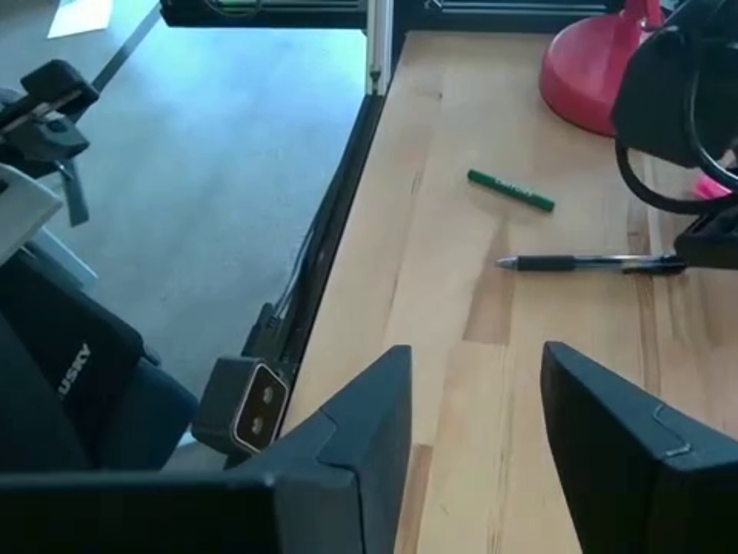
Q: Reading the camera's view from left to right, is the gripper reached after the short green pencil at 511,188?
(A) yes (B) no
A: (B) no
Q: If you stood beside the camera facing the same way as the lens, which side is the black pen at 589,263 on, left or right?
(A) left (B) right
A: (B) right
